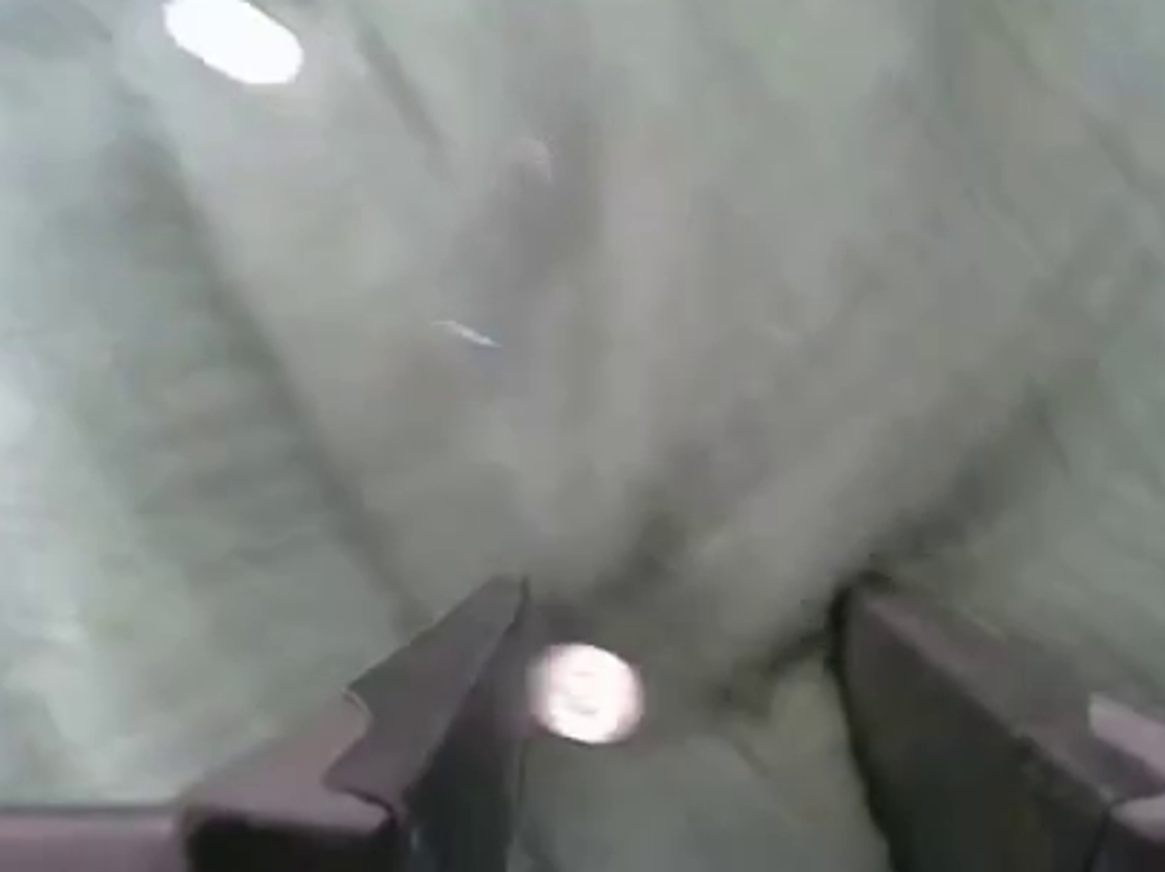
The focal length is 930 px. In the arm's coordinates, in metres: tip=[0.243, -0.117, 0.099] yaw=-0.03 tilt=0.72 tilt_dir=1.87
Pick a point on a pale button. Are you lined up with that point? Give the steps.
Pale button: at (592, 692)
Going straight down, the gripper lands at: (685, 634)
Error right in the image ≈ -0.011 m
Error up in the image ≈ -0.007 m
Image right, in the arm's axes = (cos(yaw), sin(yaw)) = (cos(-0.03), sin(-0.03)) = (1.000, -0.030)
Image up, in the arm's axes = (-sin(yaw), cos(yaw)) = (0.030, 1.000)
Move = error right * image right + error up * image up = -0.011 * (1.000, -0.030) + (-0.007) * (0.030, 1.000) = (-0.011, -0.007) m
Target = tip + move = (0.243, -0.117) + (-0.011, -0.007) = (0.232, -0.124) m
Length of the move = sqrt((-0.011)^2 + (-0.007)^2) = 0.013 m
Lined up (within 0.02 m)? 0.013 < 0.02, so yes
